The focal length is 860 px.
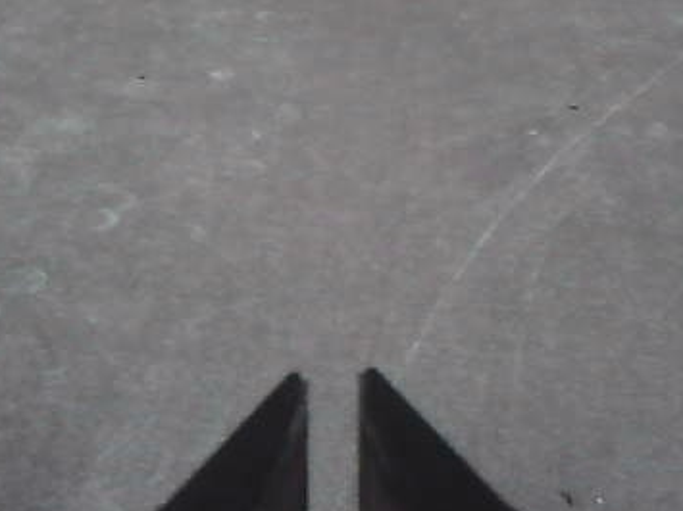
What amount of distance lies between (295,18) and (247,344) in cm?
28.9

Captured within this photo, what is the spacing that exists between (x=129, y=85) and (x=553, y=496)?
291 millimetres

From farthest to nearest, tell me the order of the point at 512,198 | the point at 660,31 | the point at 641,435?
the point at 660,31 > the point at 512,198 > the point at 641,435

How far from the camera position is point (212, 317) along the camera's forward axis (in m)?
0.31

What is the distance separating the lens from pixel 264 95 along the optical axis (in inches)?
17.35

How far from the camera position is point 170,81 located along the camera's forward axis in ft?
1.45

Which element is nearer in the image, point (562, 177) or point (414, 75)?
point (562, 177)

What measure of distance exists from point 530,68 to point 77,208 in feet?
0.90

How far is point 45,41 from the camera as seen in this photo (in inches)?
18.35

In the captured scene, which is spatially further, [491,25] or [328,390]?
[491,25]

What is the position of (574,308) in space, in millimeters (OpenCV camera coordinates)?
(87, 20, 328)

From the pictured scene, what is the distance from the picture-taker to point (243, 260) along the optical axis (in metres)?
0.33

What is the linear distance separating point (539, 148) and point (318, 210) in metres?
0.13

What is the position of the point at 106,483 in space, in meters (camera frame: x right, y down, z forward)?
(-0.066, 0.064, 0.248)

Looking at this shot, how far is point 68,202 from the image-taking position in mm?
351

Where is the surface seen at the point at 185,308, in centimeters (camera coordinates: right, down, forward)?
(-5.5, 1.9, 30.9)

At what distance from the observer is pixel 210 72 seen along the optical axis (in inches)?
18.00

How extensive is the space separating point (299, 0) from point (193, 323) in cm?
31.1

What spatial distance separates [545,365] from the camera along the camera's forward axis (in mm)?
302

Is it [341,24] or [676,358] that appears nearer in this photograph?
[676,358]

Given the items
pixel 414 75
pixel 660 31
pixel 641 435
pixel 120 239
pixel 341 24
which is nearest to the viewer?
pixel 641 435

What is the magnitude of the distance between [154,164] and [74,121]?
0.05m

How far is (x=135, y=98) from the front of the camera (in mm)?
426
